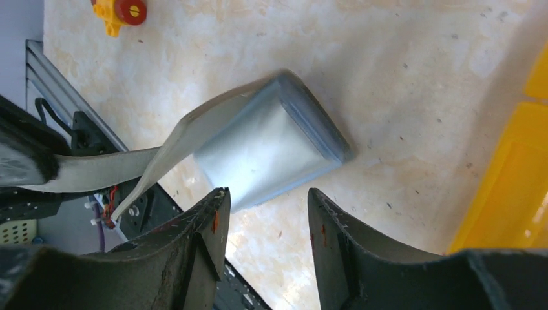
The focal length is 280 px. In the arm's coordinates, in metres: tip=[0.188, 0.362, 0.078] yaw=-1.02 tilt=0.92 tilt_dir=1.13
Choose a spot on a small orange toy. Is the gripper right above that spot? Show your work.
Small orange toy: at (130, 13)
Going straight down, the gripper lands at: (301, 182)
Offset right in the image ≈ -0.195 m
Offset up in the image ≈ 0.142 m
Image right, in the arm's axes = (cos(yaw), sin(yaw)) = (cos(-1.02), sin(-1.02)) = (0.523, -0.852)
Image up, in the arm's axes = (-sin(yaw), cos(yaw)) = (0.852, 0.523)
Move = offset right × image right + offset up × image up = -0.195 × (0.523, -0.852) + 0.142 × (0.852, 0.523) = (0.019, 0.240) m
Target = tip + move = (0.188, 0.362) + (0.019, 0.240) = (0.207, 0.602) m
Length of the move = √(0.019² + 0.240²) = 0.241 m
Lined up (within 0.02 m)? 0.241 ≥ 0.02, so no
